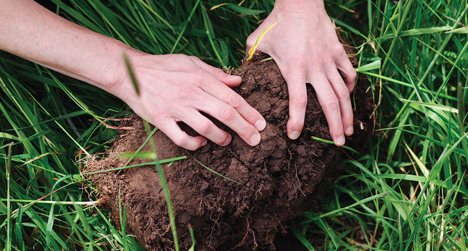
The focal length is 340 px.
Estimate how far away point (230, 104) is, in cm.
35.0
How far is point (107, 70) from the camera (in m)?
0.359
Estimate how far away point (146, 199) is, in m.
0.354
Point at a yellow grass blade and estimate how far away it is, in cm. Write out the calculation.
Pixel: (258, 40)
Edge pixels: (247, 61), (280, 19)
Apparent size = √((280 − 247)² + (61 − 19)²) = 53 px
Physical size ≈ 6.0 cm
Distance from the camera = focal length × physical size ÷ apparent size = 340 × 6.0 ÷ 53 = 38.5 cm
